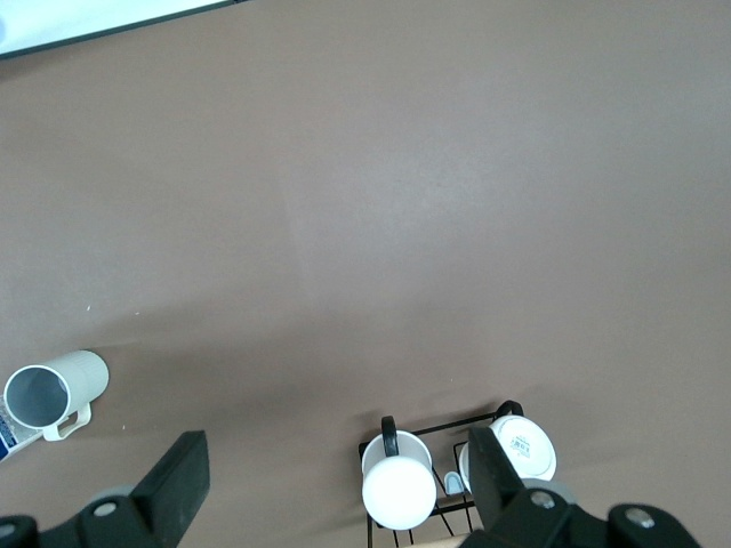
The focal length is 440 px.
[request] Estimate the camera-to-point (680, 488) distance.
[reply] 676 mm, roughly.
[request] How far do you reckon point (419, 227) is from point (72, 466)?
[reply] ~634 mm
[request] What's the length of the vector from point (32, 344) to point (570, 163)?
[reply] Roughly 829 mm in a straight line.
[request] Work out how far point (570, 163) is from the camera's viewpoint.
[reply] Depth: 633 mm.
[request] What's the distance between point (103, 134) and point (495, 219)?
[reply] About 572 mm apart.
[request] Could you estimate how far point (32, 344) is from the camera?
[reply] 645 mm or so.
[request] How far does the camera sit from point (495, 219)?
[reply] That's 638 mm.
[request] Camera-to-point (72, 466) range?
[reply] About 663 mm.
